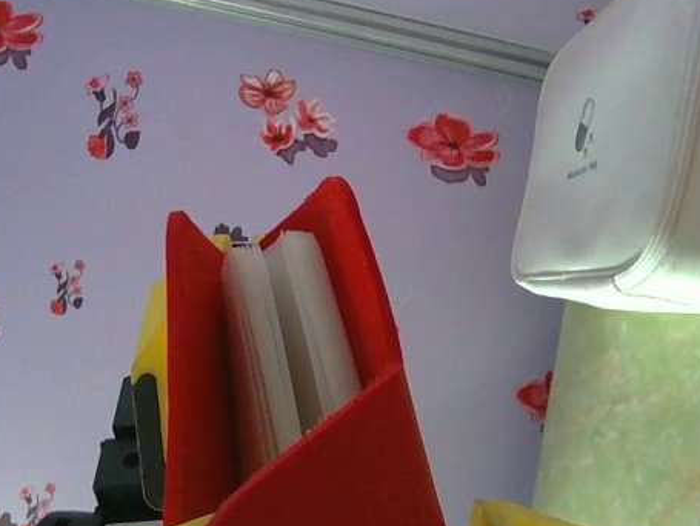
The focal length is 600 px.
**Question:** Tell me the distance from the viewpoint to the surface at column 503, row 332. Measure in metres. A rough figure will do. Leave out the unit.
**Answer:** 0.74

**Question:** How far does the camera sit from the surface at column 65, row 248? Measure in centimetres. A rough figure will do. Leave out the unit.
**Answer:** 72

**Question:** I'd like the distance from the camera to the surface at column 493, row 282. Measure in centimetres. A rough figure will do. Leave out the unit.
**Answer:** 75

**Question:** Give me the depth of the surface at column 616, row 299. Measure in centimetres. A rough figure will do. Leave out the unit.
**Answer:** 42

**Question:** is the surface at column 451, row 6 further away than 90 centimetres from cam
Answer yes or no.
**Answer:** No

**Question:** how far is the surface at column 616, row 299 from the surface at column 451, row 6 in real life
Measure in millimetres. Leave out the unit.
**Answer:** 439

